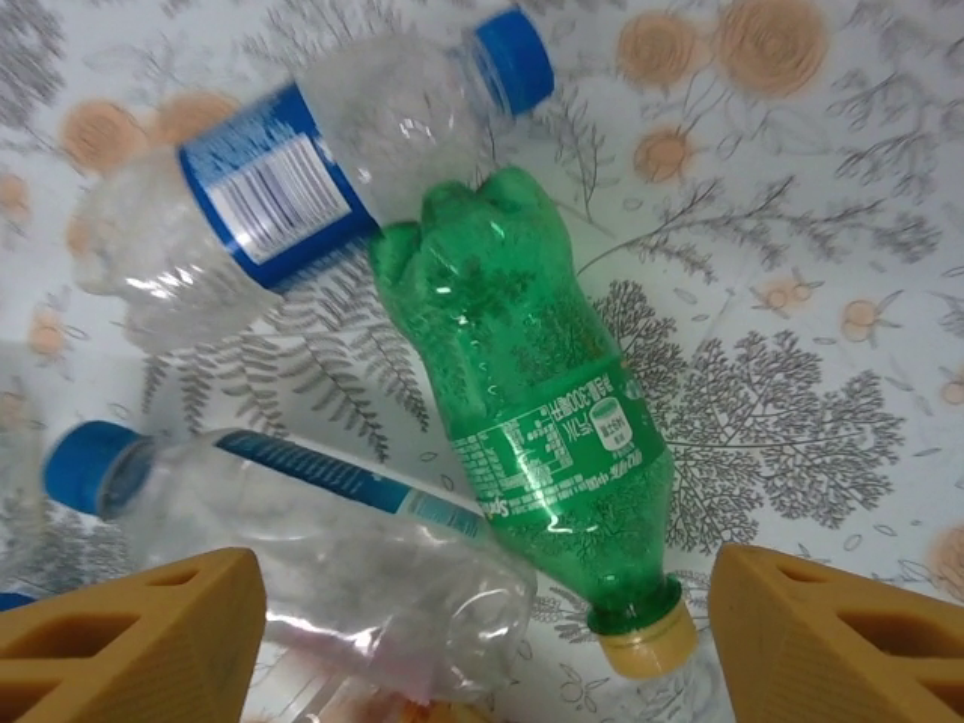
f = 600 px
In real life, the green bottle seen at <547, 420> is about 0.158 metres long.
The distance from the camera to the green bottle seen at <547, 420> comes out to 0.161 metres.
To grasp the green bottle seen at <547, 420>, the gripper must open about 0.056 metres.
